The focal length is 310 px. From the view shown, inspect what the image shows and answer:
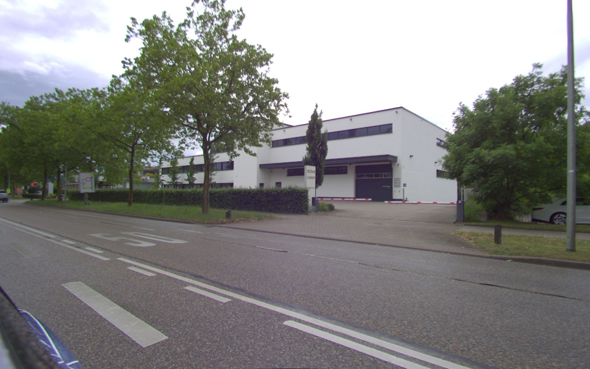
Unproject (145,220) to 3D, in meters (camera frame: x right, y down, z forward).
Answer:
(-9.21, 2.31, 19.52)

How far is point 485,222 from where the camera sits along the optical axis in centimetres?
1508

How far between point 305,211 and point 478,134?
10193 millimetres

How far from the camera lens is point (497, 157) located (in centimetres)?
1201

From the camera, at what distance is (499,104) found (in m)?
14.4

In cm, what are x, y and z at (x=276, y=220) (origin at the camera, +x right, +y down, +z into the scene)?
(-76, 199, 1675)

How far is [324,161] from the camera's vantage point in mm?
23006

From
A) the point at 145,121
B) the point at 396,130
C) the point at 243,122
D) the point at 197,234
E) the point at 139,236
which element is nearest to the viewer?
the point at 139,236

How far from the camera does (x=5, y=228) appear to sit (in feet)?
41.4

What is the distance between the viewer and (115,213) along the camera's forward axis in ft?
77.2

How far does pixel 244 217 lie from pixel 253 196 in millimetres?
5760

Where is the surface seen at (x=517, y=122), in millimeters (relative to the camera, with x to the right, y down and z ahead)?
(9150, -2387, 12349)

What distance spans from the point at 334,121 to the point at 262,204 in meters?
17.2

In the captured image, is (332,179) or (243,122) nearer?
(243,122)

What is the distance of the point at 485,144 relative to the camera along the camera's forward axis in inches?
538

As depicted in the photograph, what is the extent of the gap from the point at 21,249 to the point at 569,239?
606 inches

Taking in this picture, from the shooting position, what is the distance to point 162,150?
2693 centimetres

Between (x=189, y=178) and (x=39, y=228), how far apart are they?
39727 millimetres

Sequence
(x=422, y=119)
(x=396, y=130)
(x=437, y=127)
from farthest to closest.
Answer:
(x=437, y=127)
(x=422, y=119)
(x=396, y=130)

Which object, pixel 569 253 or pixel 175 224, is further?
pixel 175 224

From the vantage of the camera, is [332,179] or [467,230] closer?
[467,230]

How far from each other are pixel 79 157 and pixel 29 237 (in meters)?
31.3

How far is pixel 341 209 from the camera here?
23.8 metres
